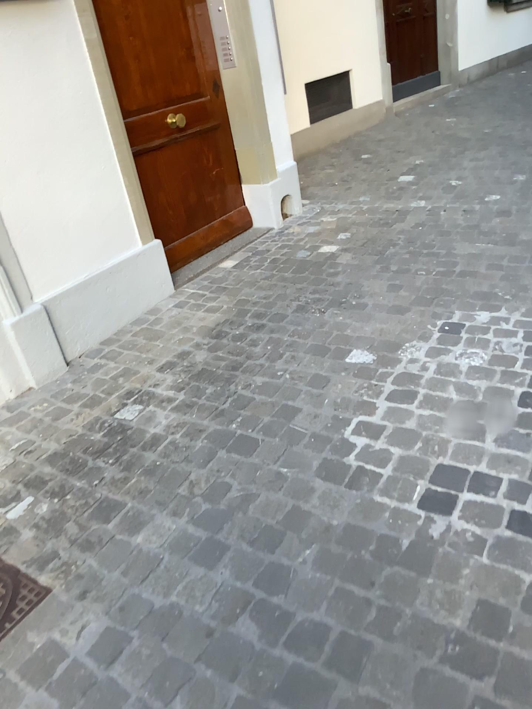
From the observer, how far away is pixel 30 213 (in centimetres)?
249

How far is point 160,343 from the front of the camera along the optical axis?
9.10 ft

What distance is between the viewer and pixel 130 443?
2.13 metres

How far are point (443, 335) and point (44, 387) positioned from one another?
173cm

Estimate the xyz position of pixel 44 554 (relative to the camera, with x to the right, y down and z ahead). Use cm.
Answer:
(-65, 61, 173)

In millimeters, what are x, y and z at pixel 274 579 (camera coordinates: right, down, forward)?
(25, 593, 1501)

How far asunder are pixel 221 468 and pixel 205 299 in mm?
1383

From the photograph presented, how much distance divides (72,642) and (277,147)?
327 cm

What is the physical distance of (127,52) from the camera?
3.02m

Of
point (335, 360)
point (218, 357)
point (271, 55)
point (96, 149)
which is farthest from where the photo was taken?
point (271, 55)

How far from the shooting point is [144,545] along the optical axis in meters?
1.68

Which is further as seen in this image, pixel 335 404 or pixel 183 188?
pixel 183 188

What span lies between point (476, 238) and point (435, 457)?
1.85 metres

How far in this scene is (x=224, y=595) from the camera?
1.48 meters

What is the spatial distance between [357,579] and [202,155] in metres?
2.86

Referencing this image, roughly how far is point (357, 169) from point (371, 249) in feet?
6.19

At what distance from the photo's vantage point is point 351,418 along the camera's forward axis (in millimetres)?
2031

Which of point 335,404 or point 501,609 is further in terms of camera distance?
point 335,404

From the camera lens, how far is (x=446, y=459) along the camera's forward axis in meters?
1.77

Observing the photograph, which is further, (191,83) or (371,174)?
(371,174)

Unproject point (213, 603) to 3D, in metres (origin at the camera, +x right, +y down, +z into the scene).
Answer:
(-0.13, 0.64, 1.47)

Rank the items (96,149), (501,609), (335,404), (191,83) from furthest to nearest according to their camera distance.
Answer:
(191,83) → (96,149) → (335,404) → (501,609)

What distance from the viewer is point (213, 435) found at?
2088mm
